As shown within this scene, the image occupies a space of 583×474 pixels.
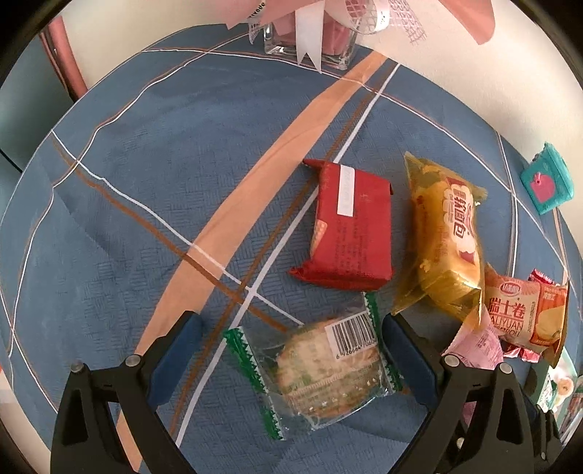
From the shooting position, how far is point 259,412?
0.311ft

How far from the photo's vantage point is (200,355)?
10.2 cm

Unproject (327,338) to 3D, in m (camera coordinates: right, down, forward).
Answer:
(0.016, 0.039, 0.092)

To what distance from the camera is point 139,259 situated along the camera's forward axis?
0.112 m

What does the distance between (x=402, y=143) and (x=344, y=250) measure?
0.122 metres

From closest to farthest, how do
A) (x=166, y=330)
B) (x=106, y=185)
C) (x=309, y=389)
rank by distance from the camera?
(x=309, y=389) → (x=166, y=330) → (x=106, y=185)

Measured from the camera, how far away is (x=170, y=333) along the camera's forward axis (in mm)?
80

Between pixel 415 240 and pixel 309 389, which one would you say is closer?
pixel 309 389

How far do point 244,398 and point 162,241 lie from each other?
0.325 ft

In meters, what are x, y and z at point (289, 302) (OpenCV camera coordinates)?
(0.000, 0.027, 0.114)

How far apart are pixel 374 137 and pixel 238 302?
154mm

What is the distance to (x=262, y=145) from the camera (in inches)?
5.61

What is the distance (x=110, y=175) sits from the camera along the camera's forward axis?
0.422 feet

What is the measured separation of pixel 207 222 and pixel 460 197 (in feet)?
0.473

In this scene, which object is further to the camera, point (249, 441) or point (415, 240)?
point (415, 240)

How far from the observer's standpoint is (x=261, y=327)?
0.109 metres

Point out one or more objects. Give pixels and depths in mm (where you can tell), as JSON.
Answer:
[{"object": "clear green-edged cracker pack", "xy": [320, 368]}, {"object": "orange roll bag", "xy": [524, 314]}, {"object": "yellow cake bag", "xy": [444, 237], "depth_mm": 92}, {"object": "red packet", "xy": [349, 226], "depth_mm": 105}, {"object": "blue-clothed bench", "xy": [153, 190], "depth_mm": 127}]

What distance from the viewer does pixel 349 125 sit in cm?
15.3
